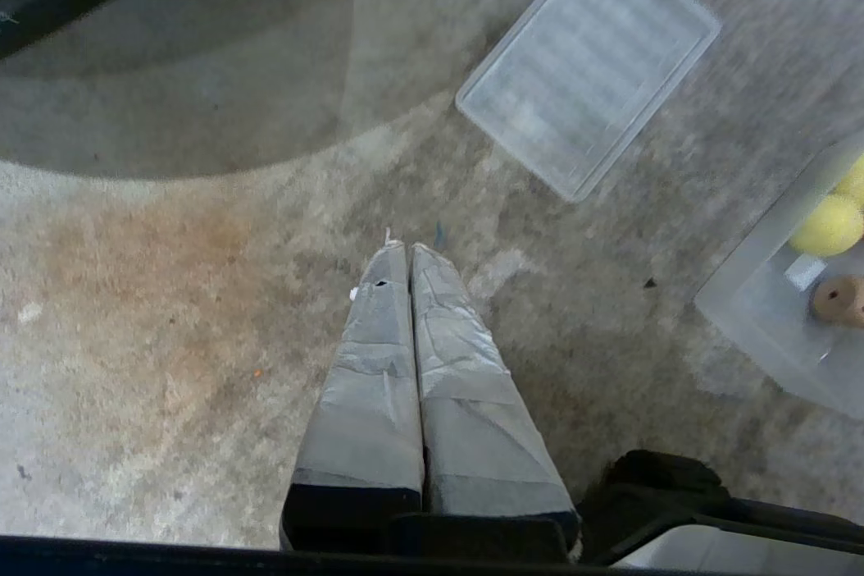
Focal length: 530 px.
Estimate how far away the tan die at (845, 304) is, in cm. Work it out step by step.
True span ≈ 5.4 cm
Opposite edges: (845, 275), (845, 325)
Apparent span = 325 − 275 = 50 px
Distance = focal length × true span / apparent span = 530 × 5.4 / 50 = 57.2 cm
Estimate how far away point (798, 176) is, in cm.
60.6
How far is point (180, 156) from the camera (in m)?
0.58
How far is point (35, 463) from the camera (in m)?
0.57
